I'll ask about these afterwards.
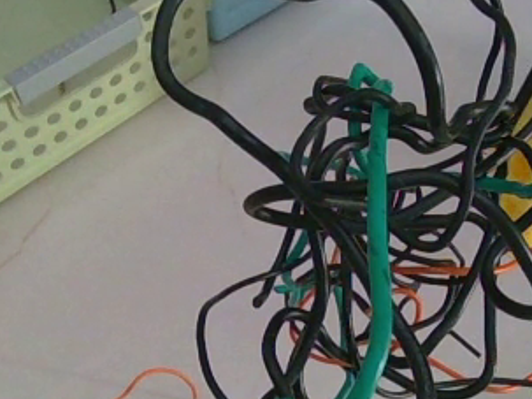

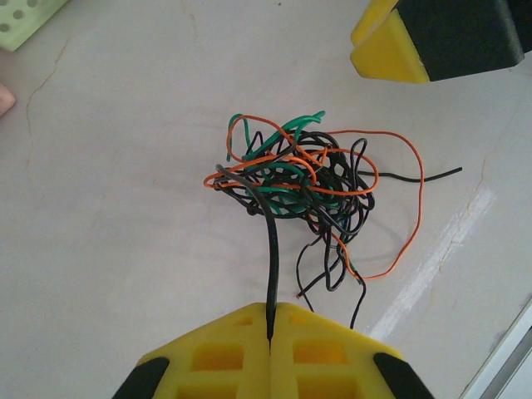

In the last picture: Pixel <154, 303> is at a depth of 24.9 centimetres.
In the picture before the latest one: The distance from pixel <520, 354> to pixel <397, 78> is 20.7 centimetres.
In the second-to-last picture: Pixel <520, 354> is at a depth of 34.2 centimetres.
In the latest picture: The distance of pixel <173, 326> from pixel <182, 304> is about 1.8 centimetres.
